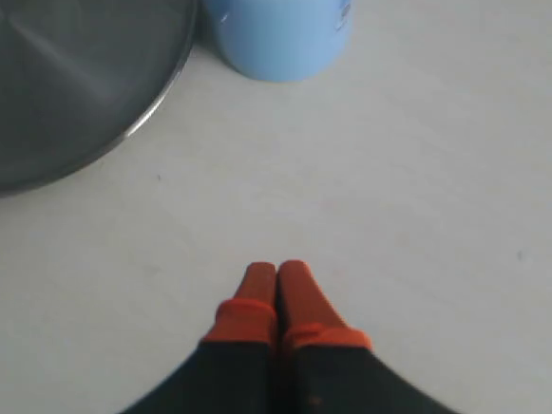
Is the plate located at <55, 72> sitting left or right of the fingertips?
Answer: Should be left.
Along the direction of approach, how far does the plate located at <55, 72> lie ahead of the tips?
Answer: 17.8 centimeters from the fingertips.
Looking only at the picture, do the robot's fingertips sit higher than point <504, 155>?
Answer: No.
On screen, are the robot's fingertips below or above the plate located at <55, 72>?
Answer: In the picture, the robot's fingertips are below the plate located at <55, 72>.
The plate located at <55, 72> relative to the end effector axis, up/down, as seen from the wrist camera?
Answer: About 2.9 centimeters up.
